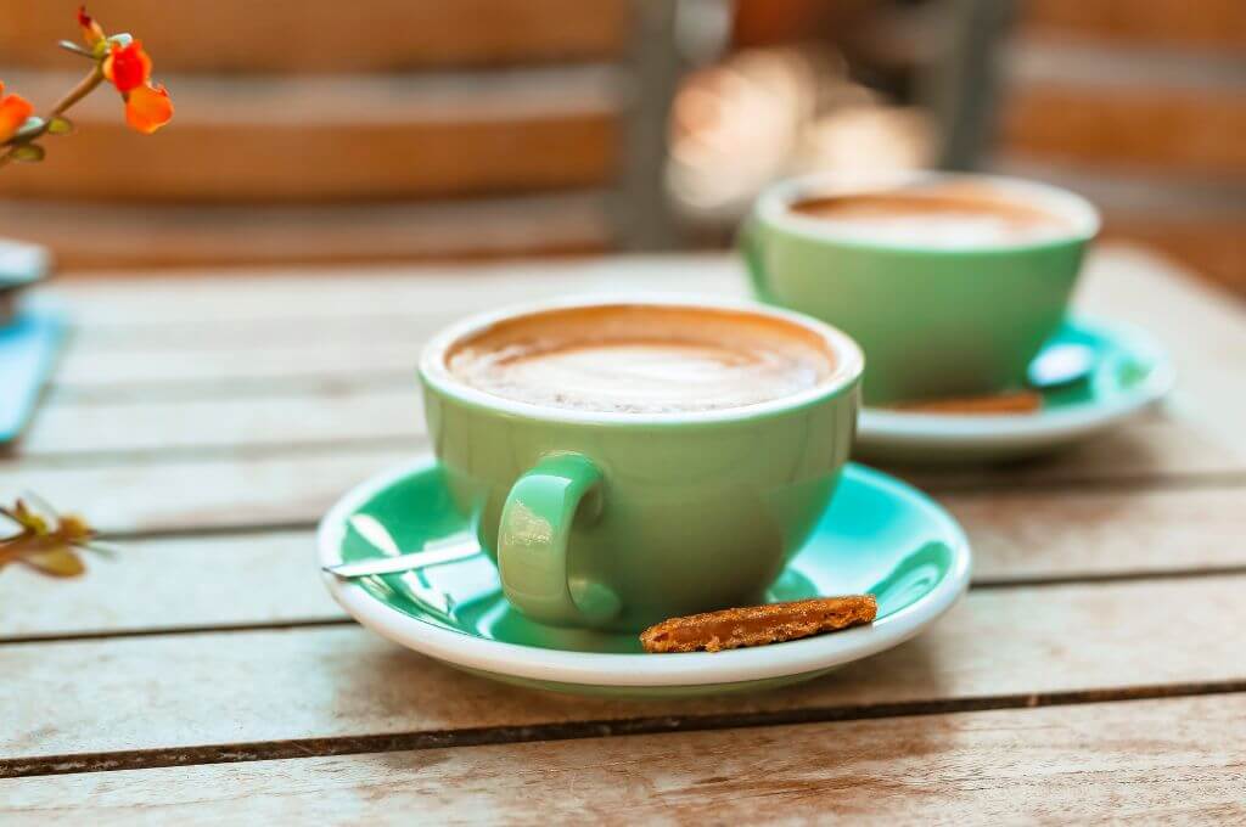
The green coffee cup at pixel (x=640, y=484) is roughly 0.088 meters across.
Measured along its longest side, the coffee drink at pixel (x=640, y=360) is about 0.098 meters.
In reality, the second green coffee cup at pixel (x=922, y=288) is 0.096 meters wide.
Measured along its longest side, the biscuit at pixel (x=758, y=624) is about 0.052 meters.
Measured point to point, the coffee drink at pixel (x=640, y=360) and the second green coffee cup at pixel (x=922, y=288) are 0.122 meters apart.
